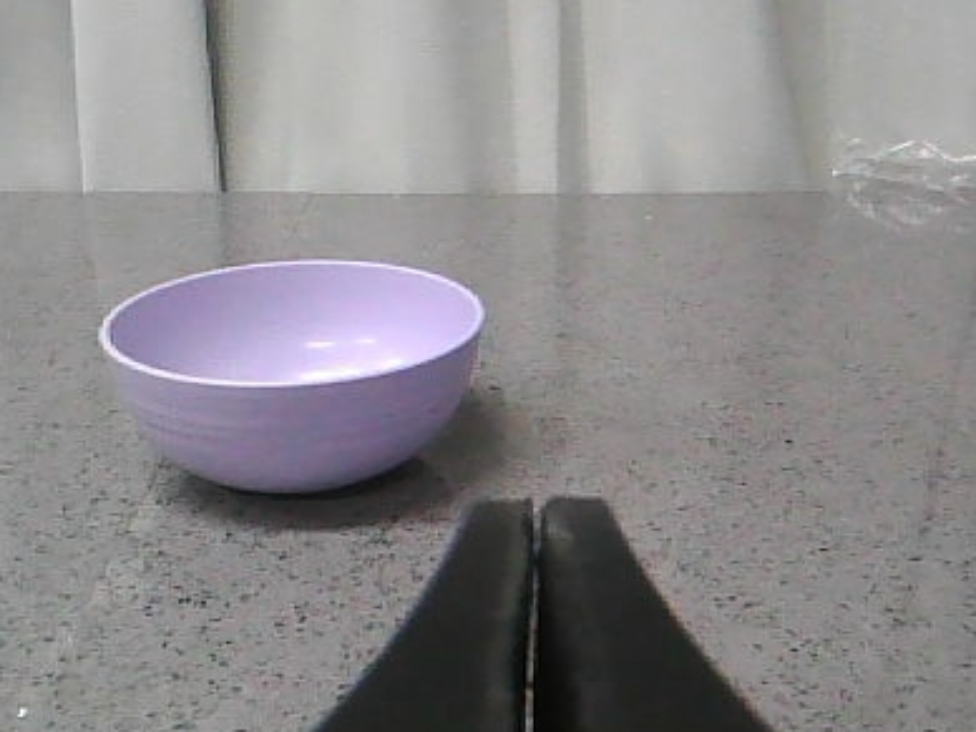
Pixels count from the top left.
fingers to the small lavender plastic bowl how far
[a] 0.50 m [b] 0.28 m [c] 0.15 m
b
